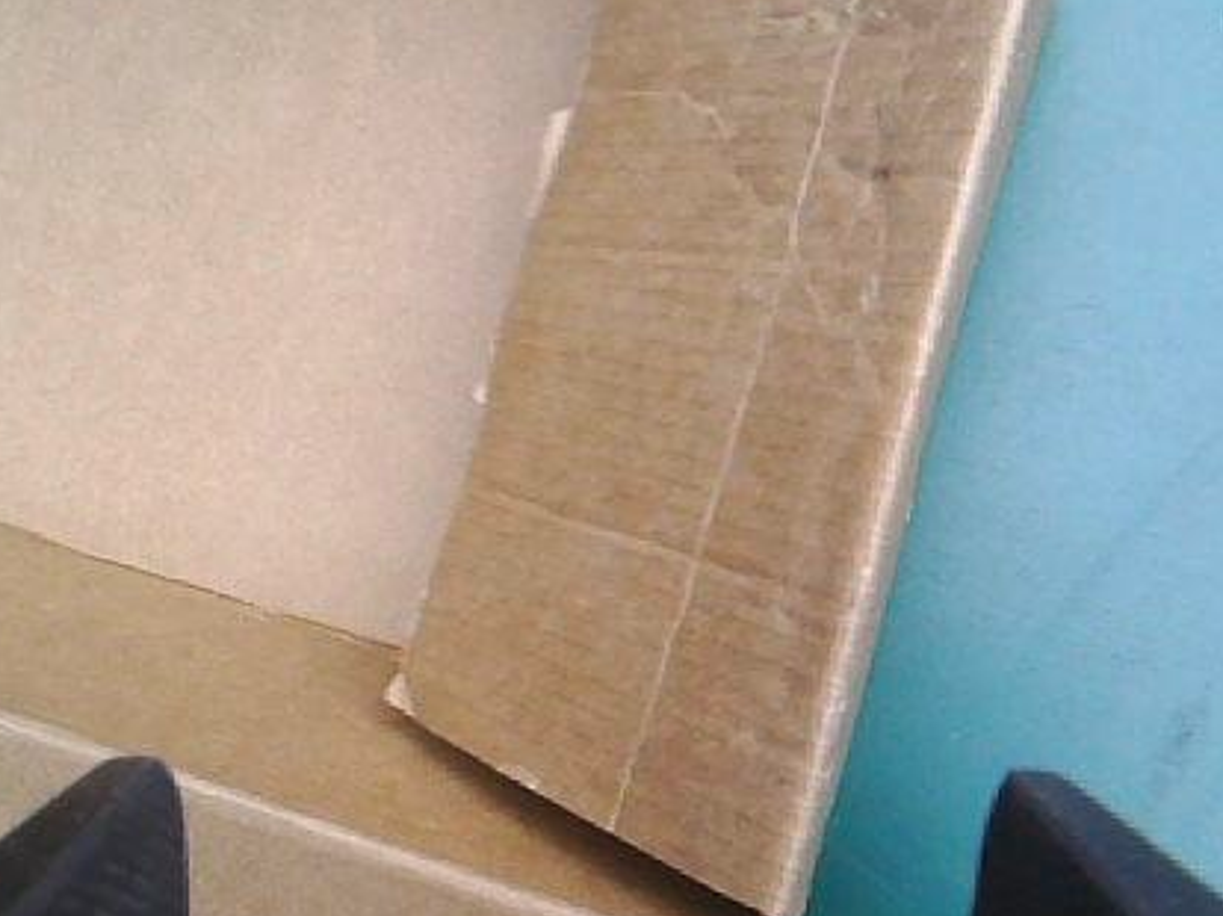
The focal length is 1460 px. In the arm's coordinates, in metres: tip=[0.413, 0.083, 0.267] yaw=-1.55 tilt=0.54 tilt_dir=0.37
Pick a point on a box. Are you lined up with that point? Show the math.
Box: pixel (125, 288)
Where the gripper would land: (689, 802)
Gap right in the picture ~ -0.147 m
Gap up in the picture ~ 0.108 m
Picture right, in the arm's axes = (cos(yaw), sin(yaw)) = (cos(-1.55), sin(-1.55)) = (0.021, -1.000)
Picture up, in the arm's axes = (-sin(yaw), cos(yaw)) = (1.000, 0.021)
Move = gap right * picture right + gap up * picture up = -0.147 * (0.021, -1.000) + 0.108 * (1.000, 0.021) = (0.105, 0.149) m
Target = tip + move = (0.413, 0.083) + (0.105, 0.149) = (0.518, 0.232) m
Distance to move = sqrt(0.105**2 + 0.149**2) = 0.182 m
Lined up (within 0.02 m)? 0.182 >= 0.02, so no
